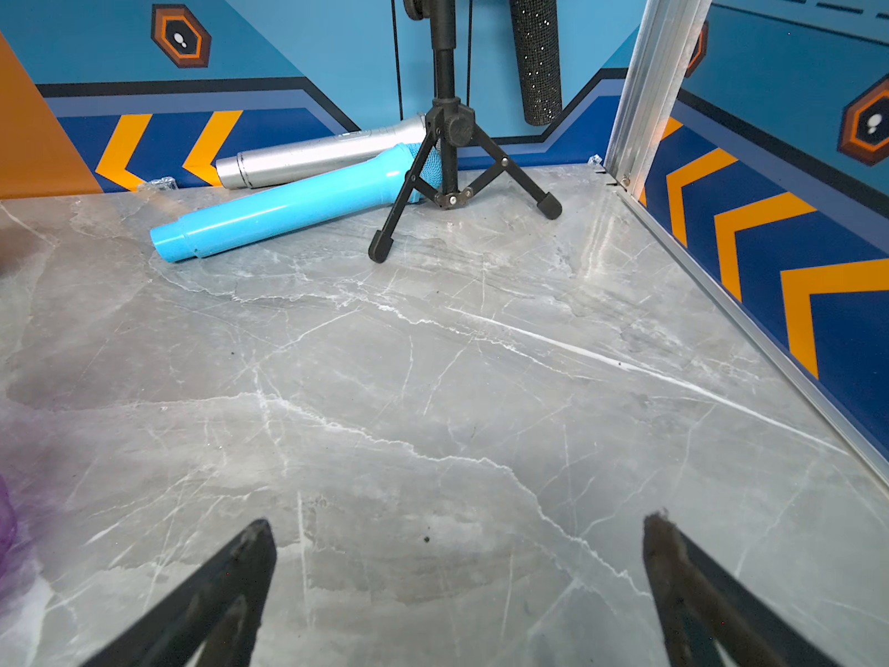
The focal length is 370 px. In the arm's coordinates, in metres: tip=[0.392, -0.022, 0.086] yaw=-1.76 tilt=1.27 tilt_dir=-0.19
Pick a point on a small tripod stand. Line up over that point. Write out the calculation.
Small tripod stand: pixel (444, 173)
Where the gripper would land: (457, 611)
Error right in the image ≈ -0.016 m
Error up in the image ≈ 0.294 m
Image right, in the arm's axes = (cos(yaw), sin(yaw)) = (cos(-1.76), sin(-1.76)) = (-0.188, -0.982)
Image up, in the arm's axes = (-sin(yaw), cos(yaw)) = (0.982, -0.188)
Move = error right * image right + error up * image up = -0.016 * (-0.188, -0.982) + 0.294 * (0.982, -0.188) = (0.292, -0.040) m
Target = tip + move = (0.392, -0.022) + (0.292, -0.040) = (0.684, -0.062) m
Distance to move = sqrt(0.292^2 + (-0.040)^2) = 0.295 m
Lined up before moving (within 0.02 m)? 0.295 >= 0.02, so no
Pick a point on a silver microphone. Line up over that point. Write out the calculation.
Silver microphone: pixel (318, 156)
Where the gripper would land: (457, 611)
Error right in the image ≈ -0.143 m
Error up in the image ≈ 0.345 m
Image right, in the arm's axes = (cos(yaw), sin(yaw)) = (cos(-1.76), sin(-1.76)) = (-0.188, -0.982)
Image up, in the arm's axes = (-sin(yaw), cos(yaw)) = (0.982, -0.188)
Move = error right * image right + error up * image up = -0.143 * (-0.188, -0.982) + 0.345 * (0.982, -0.188) = (0.366, 0.076) m
Target = tip + move = (0.392, -0.022) + (0.366, 0.076) = (0.758, 0.054) m
Distance to move = sqrt(0.366^2 + 0.076^2) = 0.374 m
Lined up before moving (within 0.02 m)? 0.374 >= 0.02, so no
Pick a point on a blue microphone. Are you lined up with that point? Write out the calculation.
Blue microphone: pixel (283, 210)
Where the gripper would land: (457, 611)
Error right in the image ≈ -0.145 m
Error up in the image ≈ 0.246 m
Image right, in the arm's axes = (cos(yaw), sin(yaw)) = (cos(-1.76), sin(-1.76)) = (-0.188, -0.982)
Image up, in the arm's axes = (-sin(yaw), cos(yaw)) = (0.982, -0.188)
Move = error right * image right + error up * image up = -0.145 * (-0.188, -0.982) + 0.246 * (0.982, -0.188) = (0.269, 0.096) m
Target = tip + move = (0.392, -0.022) + (0.269, 0.096) = (0.661, 0.074) m
Distance to move = sqrt(0.269^2 + 0.096^2) = 0.286 m
Lined up (within 0.02 m)? 0.286 >= 0.02, so no
